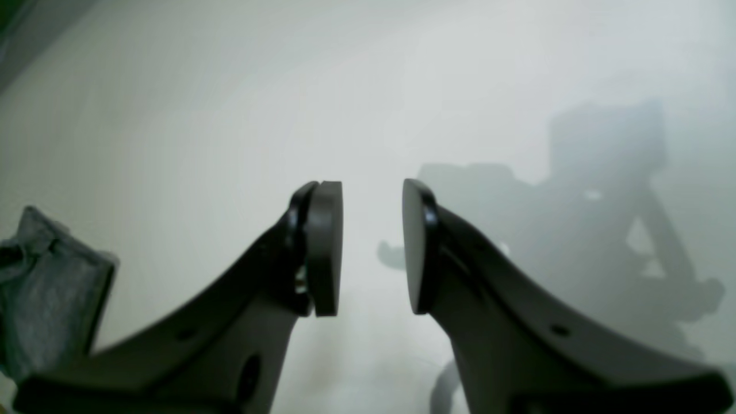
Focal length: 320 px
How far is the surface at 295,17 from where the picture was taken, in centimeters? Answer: 26 cm
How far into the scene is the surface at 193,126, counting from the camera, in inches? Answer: 11 in
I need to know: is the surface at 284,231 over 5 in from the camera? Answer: no
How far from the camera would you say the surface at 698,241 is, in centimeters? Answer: 15 cm
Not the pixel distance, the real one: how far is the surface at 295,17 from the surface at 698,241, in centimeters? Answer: 30 cm
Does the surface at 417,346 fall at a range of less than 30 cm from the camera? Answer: yes
